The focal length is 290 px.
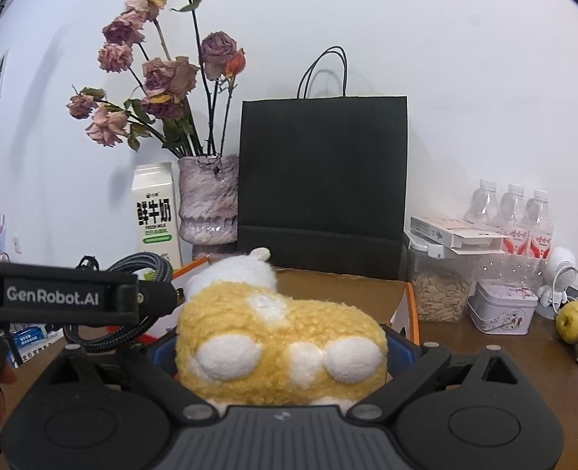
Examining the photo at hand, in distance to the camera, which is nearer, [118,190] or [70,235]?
[118,190]

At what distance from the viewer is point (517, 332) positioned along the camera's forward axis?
0.329 metres

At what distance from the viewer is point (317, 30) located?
0.444 meters

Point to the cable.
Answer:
(144,263)

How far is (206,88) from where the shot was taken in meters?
0.367

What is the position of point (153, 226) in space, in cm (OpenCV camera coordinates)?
(-22.7, -1.7, 44.3)

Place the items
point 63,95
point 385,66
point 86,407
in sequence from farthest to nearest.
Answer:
point 63,95 → point 385,66 → point 86,407

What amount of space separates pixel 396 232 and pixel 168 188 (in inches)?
14.13

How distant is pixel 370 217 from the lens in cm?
38.8

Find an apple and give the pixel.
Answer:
(573, 321)

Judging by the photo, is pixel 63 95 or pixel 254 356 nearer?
pixel 254 356

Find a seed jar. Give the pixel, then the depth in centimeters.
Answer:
(442,290), 37.8 centimeters

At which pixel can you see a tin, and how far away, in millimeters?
(501, 306), 331 millimeters

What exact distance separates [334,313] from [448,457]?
6.0 centimetres

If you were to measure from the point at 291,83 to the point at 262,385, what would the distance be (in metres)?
0.526

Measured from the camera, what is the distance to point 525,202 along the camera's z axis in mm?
401

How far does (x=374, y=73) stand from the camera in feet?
1.443

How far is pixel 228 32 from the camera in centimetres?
48.9

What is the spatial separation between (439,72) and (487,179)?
210mm

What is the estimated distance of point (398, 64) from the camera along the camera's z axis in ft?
1.385

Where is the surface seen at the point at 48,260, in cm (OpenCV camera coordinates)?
(-96.4, 7.8, 85.3)
